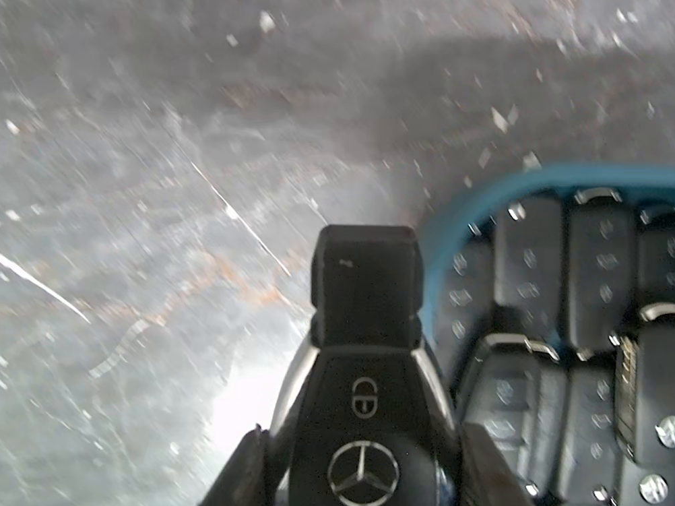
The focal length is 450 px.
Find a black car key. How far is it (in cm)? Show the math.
Location: (529, 222)
Opposite edges: (495, 268), (562, 267)
Span in pixels = sqrt((562 - 495)**2 + (268 - 267)**2) = 67 px
True span ~ 3.0 cm
Distance = focal length * true span / span in pixels = 450 * 3.0 / 67 = 20.1 cm
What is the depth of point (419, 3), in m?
0.198
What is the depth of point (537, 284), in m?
0.199
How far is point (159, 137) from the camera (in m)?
0.193
